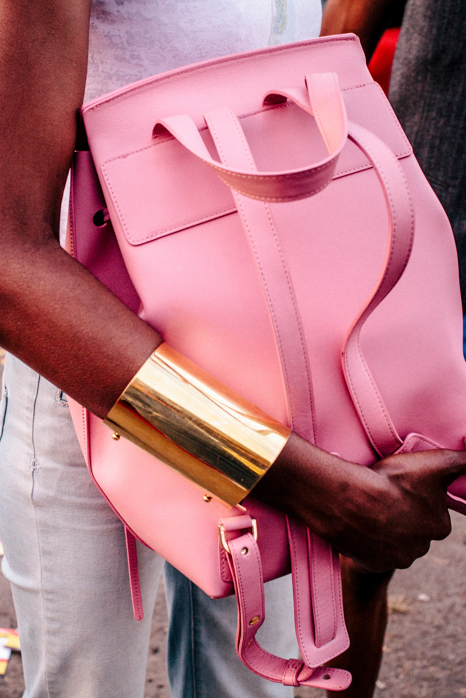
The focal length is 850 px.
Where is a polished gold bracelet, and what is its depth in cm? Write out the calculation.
Pixel: (198, 426)
Edges: (129, 384), (266, 470)
Size in pixels = √((266 - 129)² + (470 - 384)²) = 162 px
True size ≈ 11.1 cm
Depth = focal length × true size / size in pixels = 850 × 11.1 / 162 = 58.2 cm
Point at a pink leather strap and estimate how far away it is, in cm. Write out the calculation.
Pixel: (270, 276)
Edges: (225, 109), (314, 441)
Size in pixels = √((314 - 225)² + (441 - 109)²) = 344 px
True size ≈ 24.4 cm
Depth = focal length × true size / size in pixels = 850 × 24.4 / 344 = 60.3 cm
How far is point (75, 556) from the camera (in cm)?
70.6
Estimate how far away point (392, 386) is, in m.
0.649
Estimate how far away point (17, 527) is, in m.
0.719
